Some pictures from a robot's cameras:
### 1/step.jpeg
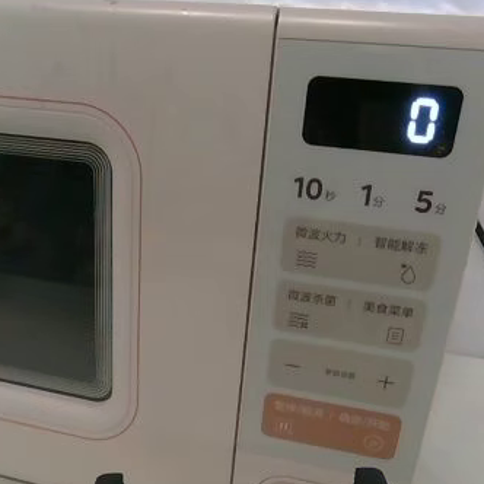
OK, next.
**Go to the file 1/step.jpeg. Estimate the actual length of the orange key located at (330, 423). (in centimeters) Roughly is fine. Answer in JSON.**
{"value_cm": 6}

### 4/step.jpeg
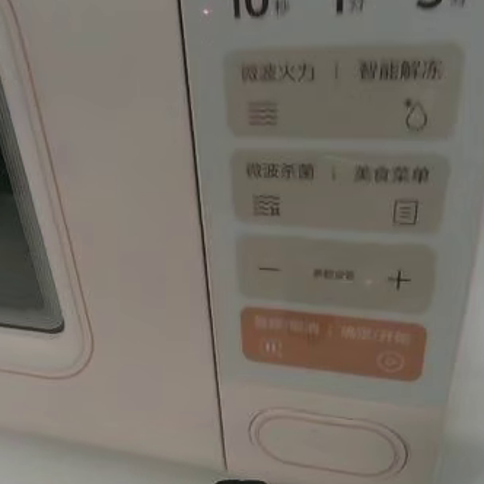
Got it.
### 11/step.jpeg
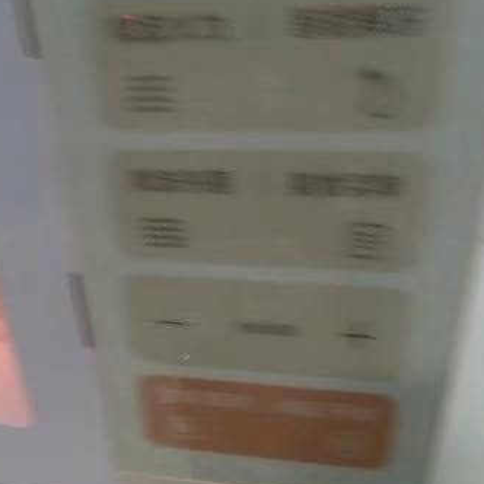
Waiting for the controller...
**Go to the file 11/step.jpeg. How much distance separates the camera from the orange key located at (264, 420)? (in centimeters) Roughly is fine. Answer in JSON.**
{"value_cm": 13}

